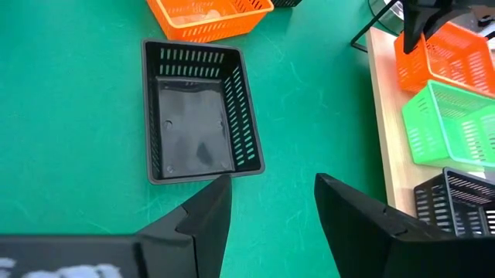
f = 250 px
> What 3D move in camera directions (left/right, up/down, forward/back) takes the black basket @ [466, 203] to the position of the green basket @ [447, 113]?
0.003 meters left, 0.131 meters up and 0.031 meters forward
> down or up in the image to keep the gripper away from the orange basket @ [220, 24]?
down
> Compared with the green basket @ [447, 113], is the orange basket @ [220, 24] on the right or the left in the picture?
left
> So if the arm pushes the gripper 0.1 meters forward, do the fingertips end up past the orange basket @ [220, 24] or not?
nope
